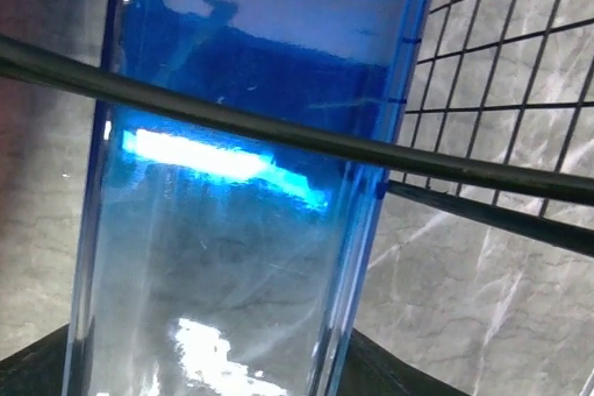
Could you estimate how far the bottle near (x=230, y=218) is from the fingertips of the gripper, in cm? 5.3 centimetres.
